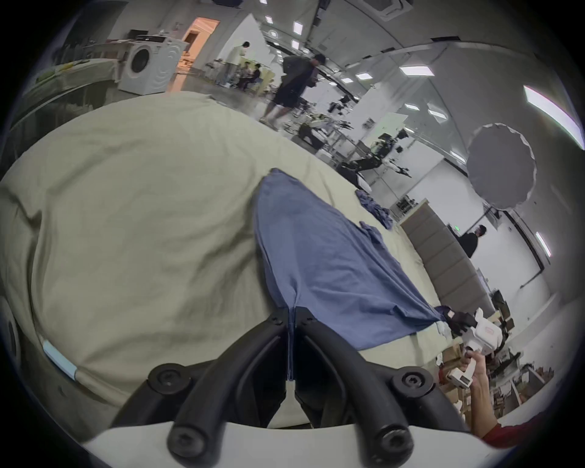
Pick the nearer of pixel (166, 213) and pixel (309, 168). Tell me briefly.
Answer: That's pixel (166, 213).
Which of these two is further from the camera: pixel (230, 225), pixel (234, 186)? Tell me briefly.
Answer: Pixel (234, 186) is more distant.
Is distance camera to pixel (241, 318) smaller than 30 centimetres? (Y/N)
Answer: Y
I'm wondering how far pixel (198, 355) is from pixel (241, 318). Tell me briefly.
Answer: Roughly 6.6 centimetres in a straight line.
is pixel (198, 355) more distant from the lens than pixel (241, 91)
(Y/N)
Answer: N
